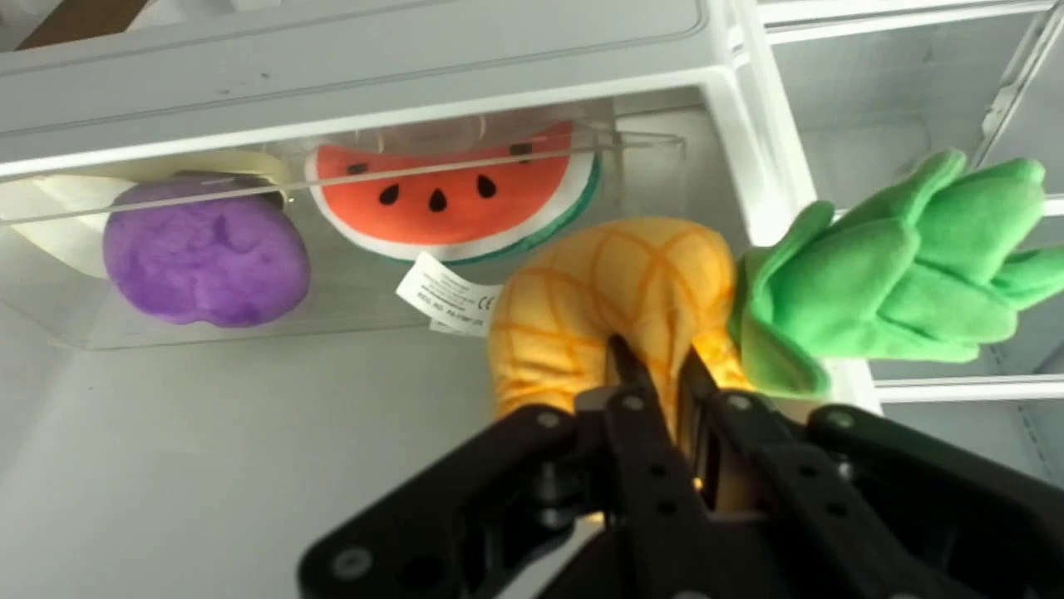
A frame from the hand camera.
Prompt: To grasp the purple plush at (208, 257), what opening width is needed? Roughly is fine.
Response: Maybe 53 mm.

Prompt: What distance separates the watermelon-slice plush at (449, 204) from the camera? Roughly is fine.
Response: It's 272 mm away.

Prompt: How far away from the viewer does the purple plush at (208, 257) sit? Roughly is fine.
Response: It's 260 mm away.

